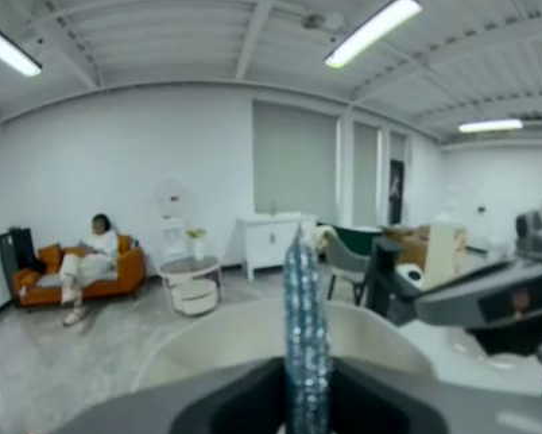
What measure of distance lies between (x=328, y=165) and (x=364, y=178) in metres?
0.81

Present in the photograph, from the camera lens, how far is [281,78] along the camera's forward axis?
2.77 metres

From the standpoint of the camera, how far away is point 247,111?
284.9 centimetres

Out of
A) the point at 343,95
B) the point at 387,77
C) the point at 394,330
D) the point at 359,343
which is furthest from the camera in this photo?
the point at 343,95

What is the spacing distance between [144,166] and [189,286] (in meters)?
1.67

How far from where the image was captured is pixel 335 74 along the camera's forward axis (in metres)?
2.65

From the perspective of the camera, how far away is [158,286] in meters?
2.37

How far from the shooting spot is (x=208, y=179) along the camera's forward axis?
9.027 ft

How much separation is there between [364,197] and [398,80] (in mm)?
2062

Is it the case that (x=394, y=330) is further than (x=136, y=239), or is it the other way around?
(x=136, y=239)

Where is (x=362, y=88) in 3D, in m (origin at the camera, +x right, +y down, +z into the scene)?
(1.346, -2.105, 2.851)

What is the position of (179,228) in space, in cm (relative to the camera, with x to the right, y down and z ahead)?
(-109.5, 11.3, 239.6)

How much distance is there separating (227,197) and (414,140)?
4.03 m

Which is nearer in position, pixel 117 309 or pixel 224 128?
pixel 117 309

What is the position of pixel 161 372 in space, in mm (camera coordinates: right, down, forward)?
(-136, 172, 182)

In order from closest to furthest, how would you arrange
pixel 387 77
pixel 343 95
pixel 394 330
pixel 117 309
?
pixel 394 330, pixel 117 309, pixel 387 77, pixel 343 95

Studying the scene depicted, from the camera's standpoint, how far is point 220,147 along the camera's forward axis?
2774 millimetres

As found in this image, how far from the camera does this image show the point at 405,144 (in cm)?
388.6

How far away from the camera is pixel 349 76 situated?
2637 mm

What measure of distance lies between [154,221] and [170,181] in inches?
22.69

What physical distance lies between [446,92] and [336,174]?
2.28m

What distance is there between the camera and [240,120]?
2.83 m

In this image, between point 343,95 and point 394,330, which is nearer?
point 394,330
